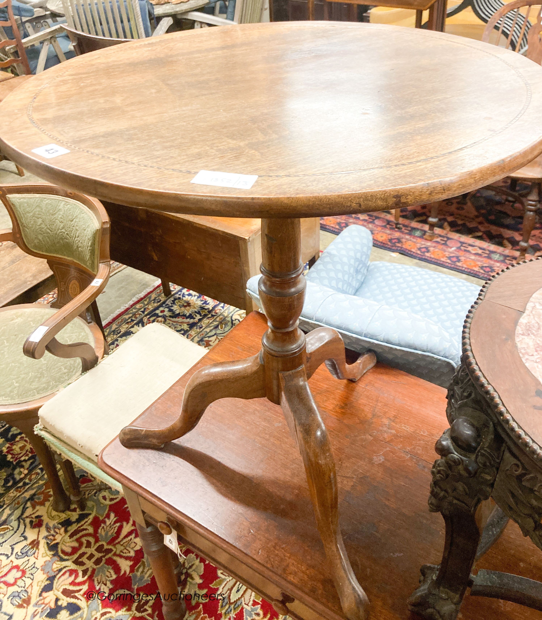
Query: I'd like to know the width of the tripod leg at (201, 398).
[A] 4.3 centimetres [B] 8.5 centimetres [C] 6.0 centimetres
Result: C
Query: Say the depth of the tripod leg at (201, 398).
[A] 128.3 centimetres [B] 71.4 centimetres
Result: A
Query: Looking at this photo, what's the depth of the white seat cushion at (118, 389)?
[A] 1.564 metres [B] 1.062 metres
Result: A
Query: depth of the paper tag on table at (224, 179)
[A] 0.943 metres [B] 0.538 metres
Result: A
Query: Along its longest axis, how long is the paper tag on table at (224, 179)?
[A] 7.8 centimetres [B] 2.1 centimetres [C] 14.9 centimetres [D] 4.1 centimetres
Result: A
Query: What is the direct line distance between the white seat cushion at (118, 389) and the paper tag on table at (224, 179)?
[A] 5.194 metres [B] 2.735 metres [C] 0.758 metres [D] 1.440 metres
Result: C
